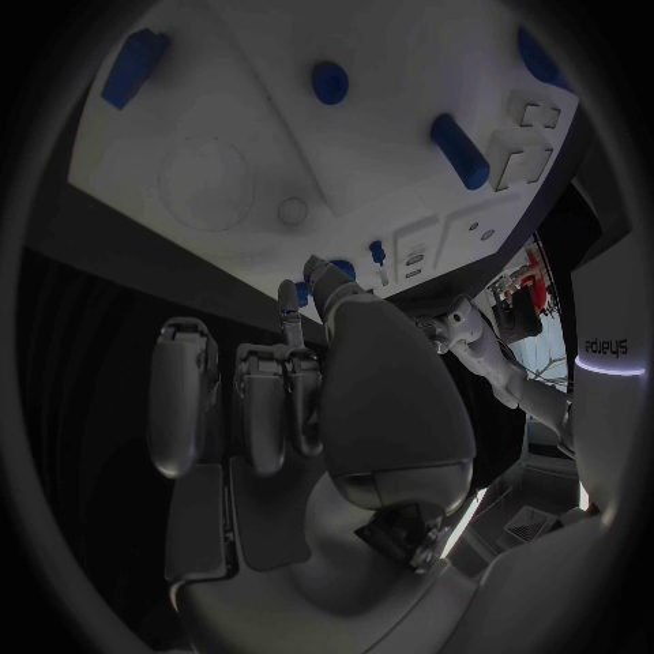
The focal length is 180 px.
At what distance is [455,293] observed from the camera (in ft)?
1.415

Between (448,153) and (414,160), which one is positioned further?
(414,160)

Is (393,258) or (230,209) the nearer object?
(230,209)

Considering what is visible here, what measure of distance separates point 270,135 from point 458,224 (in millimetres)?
200

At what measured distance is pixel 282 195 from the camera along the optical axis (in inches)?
4.46

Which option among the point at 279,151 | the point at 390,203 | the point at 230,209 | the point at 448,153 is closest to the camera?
the point at 448,153

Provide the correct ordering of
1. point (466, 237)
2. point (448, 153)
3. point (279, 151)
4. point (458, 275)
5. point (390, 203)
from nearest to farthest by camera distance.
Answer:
point (448, 153) → point (279, 151) → point (390, 203) → point (466, 237) → point (458, 275)

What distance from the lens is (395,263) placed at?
222 millimetres

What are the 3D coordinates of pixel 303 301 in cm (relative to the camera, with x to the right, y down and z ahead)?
(-2.4, -2.5, 22.6)

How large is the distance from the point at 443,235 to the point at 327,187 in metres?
0.164

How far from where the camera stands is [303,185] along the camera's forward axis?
0.111 metres

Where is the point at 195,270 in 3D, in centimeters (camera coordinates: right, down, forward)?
(-12.6, -4.5, 15.3)

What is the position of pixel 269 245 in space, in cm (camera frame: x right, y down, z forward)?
(-4.8, -5.8, 15.3)

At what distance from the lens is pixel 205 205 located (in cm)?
9.9

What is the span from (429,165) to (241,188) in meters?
0.125

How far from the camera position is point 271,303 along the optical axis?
0.850ft

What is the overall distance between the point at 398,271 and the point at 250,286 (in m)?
0.194

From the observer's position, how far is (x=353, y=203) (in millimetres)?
118

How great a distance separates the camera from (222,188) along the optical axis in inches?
3.71

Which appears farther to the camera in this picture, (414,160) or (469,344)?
(469,344)

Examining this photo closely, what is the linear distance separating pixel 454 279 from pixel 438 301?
0.141 m

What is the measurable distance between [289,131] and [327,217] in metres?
0.073

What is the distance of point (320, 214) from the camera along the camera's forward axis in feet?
0.451
